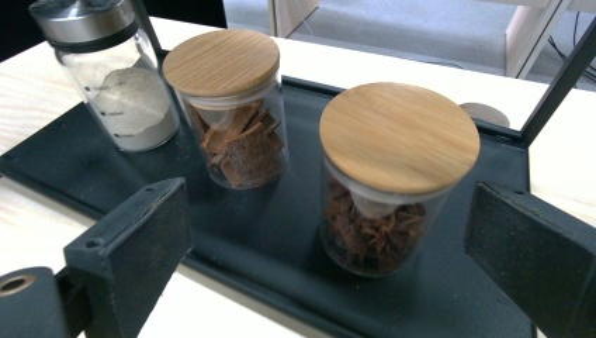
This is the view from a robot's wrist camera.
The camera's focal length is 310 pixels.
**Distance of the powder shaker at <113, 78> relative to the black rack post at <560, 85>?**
Roughly 11.8 inches

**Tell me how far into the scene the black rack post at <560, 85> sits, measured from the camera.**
Roughly 8.1 inches

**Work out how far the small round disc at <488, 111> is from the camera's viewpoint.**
Roughly 11.4 inches

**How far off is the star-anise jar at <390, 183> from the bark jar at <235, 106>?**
Roughly 3.7 inches

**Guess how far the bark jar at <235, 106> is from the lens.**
Roughly 6.6 inches

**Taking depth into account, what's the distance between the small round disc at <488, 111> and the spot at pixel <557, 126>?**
Roughly 2.2 inches

